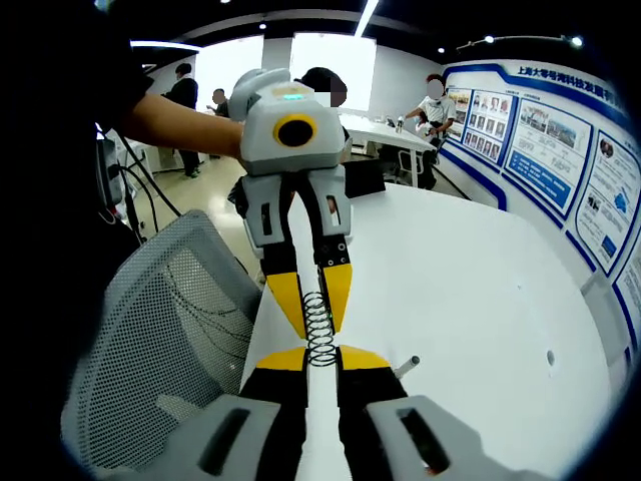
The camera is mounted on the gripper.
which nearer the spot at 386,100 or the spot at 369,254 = the spot at 369,254
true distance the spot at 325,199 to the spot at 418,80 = 4.903 m
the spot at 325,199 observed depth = 0.158 m
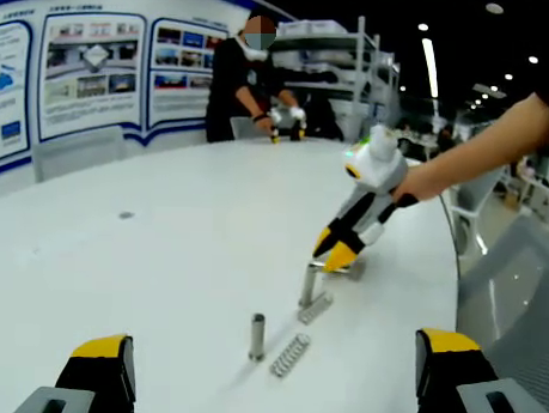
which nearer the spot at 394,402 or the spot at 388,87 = the spot at 394,402
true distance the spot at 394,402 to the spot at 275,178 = 0.668 m
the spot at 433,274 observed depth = 0.354 m
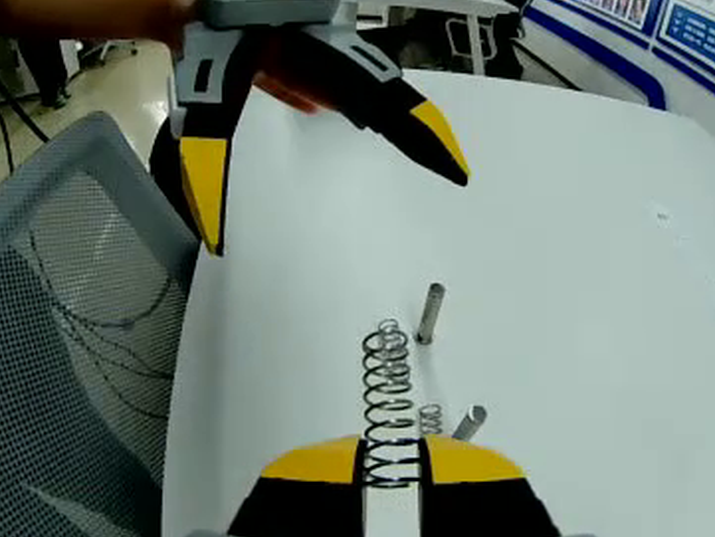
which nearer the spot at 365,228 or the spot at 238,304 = the spot at 238,304
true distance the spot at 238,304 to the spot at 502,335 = 0.222 m
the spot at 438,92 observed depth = 0.704 m
